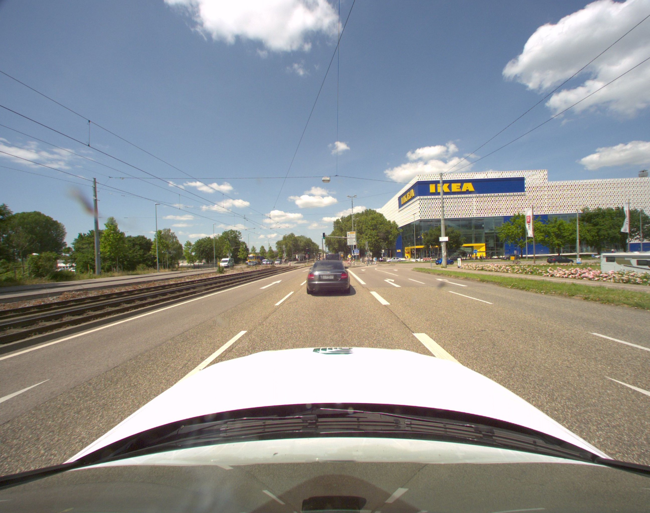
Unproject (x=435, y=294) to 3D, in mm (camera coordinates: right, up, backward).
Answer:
(4114, -1534, -9458)

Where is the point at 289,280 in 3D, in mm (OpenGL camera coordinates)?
(-2848, -1739, -17034)

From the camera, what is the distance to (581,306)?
279 inches

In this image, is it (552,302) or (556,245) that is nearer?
(552,302)

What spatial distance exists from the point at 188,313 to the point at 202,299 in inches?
100

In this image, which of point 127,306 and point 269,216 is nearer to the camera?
point 127,306

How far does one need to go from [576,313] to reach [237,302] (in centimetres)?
983

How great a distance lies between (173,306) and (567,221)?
105 metres

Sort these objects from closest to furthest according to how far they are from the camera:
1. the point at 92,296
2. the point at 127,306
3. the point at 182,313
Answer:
the point at 182,313 < the point at 127,306 < the point at 92,296

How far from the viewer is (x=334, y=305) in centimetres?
767

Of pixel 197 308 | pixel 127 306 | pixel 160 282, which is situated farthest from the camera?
pixel 160 282

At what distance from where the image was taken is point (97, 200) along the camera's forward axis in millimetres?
30589

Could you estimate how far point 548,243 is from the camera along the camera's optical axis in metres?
76.0

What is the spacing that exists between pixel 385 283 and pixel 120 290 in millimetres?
15511

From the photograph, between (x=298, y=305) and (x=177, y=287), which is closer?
(x=298, y=305)

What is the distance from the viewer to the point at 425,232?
77.8m

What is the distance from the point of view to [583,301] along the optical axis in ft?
25.6

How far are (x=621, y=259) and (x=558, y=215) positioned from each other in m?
71.4

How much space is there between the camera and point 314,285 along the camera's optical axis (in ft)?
30.5

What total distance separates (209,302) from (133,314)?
7.47ft

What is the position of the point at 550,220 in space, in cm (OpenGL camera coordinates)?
(7106, 1090, -7831)

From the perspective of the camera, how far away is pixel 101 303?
9.56 m

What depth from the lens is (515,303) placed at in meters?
7.66
